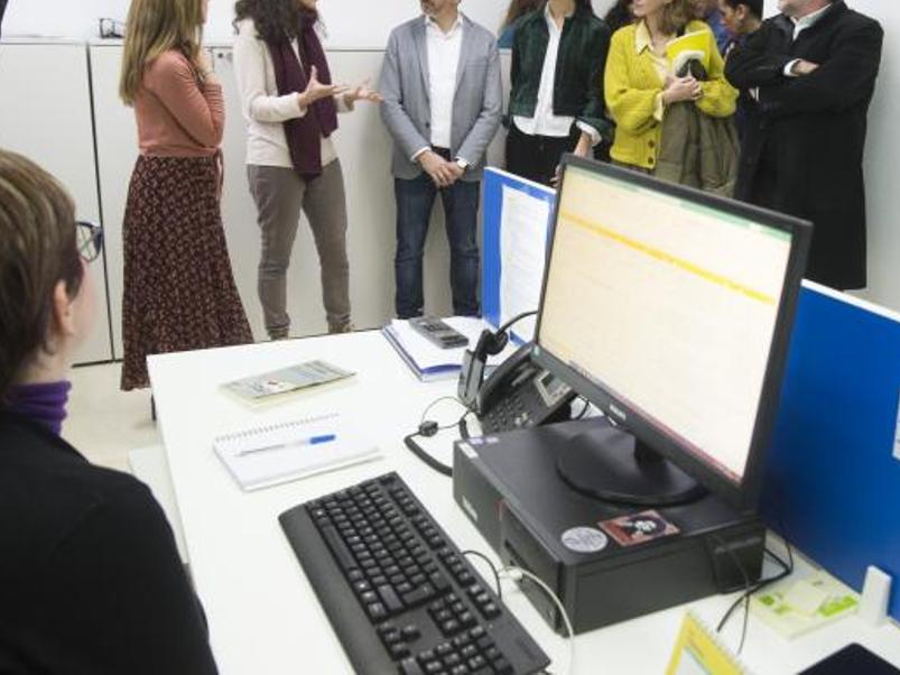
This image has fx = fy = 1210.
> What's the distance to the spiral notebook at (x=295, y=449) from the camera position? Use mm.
Looks like 1699mm.
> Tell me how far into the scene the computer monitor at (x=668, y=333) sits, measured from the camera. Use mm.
Roughly 1388mm.
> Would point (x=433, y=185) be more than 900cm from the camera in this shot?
No
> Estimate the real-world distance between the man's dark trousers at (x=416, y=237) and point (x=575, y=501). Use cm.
approx 257.5cm
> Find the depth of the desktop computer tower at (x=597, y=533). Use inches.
Maybe 53.2in.
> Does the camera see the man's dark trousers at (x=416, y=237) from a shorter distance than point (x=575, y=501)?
No
